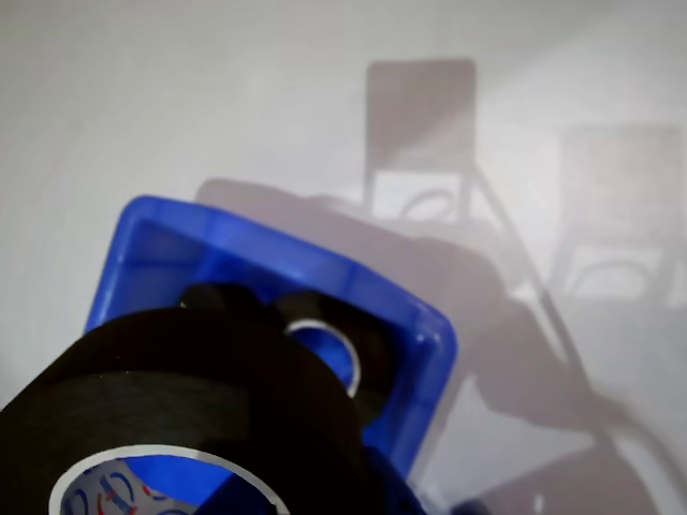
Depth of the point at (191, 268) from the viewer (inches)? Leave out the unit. 6.2
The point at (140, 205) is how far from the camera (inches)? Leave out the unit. 5.1
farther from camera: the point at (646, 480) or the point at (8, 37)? point at (8, 37)
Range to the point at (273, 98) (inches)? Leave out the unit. 6.4
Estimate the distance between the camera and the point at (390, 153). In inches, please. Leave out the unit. 6.1
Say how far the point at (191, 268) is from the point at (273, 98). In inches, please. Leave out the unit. 3.2
